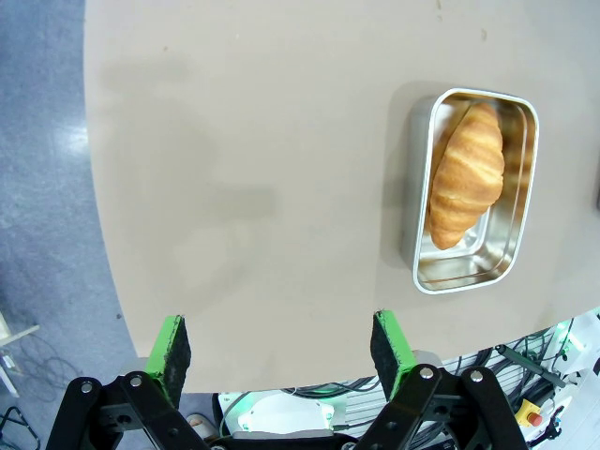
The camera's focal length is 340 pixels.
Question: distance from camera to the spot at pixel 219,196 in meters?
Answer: 0.294 m

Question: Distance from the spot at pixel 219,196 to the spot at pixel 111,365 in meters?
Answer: 1.534 m

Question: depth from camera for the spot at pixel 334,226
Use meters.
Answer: 0.322 m

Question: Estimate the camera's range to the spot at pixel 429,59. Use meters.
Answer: 0.272 m

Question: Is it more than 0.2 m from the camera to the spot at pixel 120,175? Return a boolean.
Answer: True

